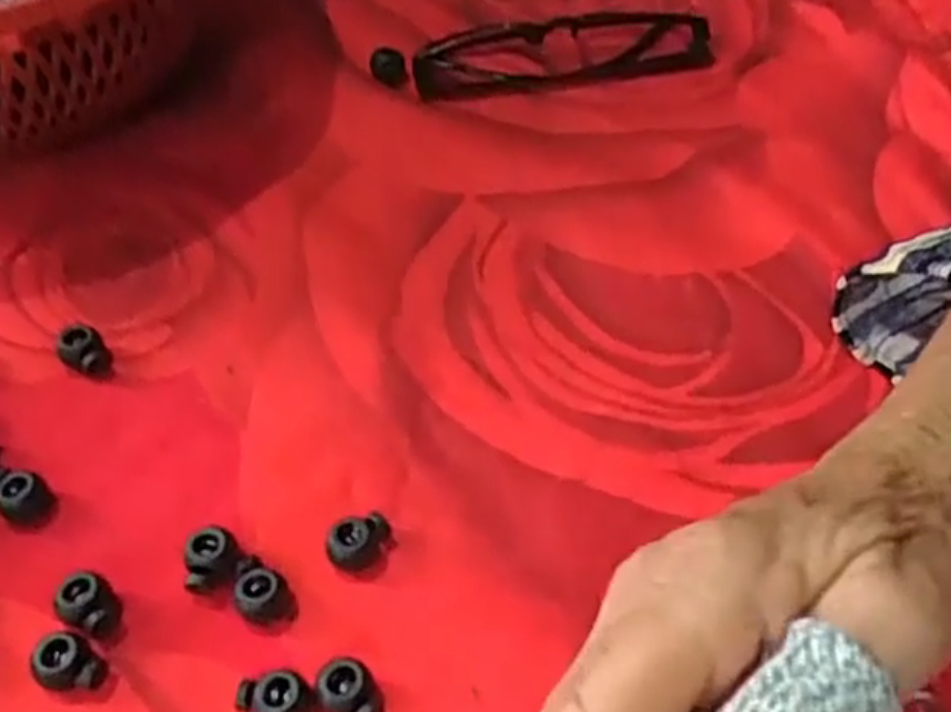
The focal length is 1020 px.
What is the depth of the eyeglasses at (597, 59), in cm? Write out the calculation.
Opposite edges: (412, 71), (710, 34)
True span ≈ 13.9 cm
Span in pixels = √((710 - 412)² + (71 - 34)²) = 300 px
Distance = focal length × true span / span in pixels = 1020 × 13.9 / 300 = 47.3 cm
